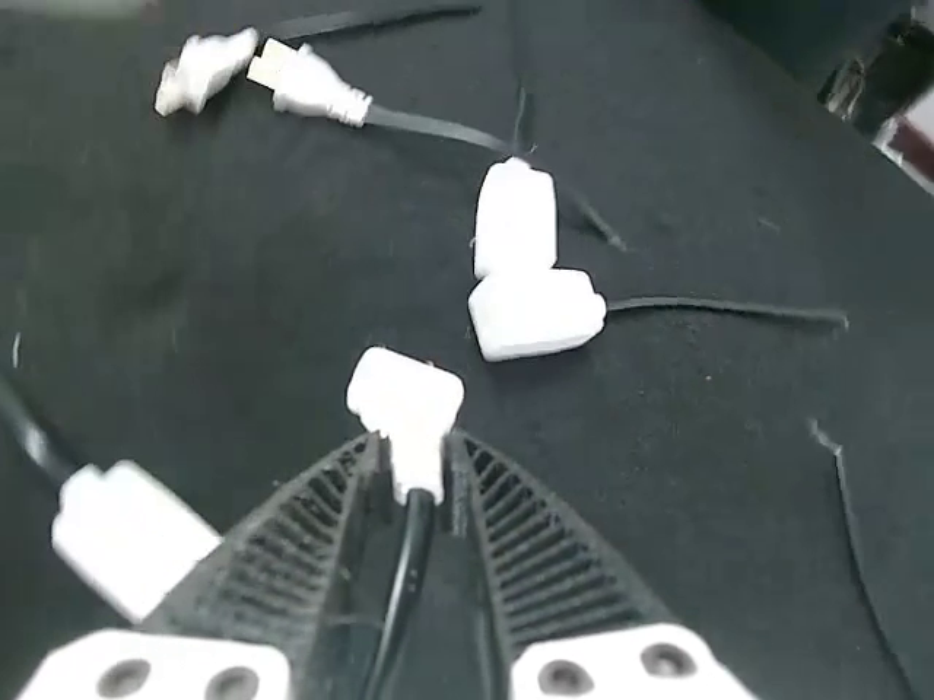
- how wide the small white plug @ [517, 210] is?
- It's about 3.3 centimetres across.
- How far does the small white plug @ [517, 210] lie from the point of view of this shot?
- Looks like 26.8 centimetres.
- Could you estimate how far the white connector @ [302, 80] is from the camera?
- Depth: 28.8 centimetres.
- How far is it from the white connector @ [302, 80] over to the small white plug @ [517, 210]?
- That's roughly 11.1 centimetres.
